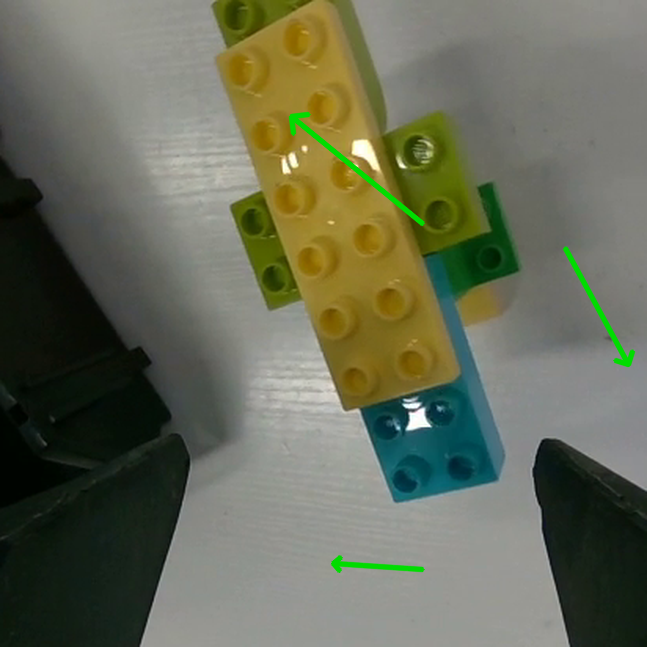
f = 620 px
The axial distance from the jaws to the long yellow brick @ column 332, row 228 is 0.046 m.
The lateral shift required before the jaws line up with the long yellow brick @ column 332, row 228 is 0.007 m to the left.
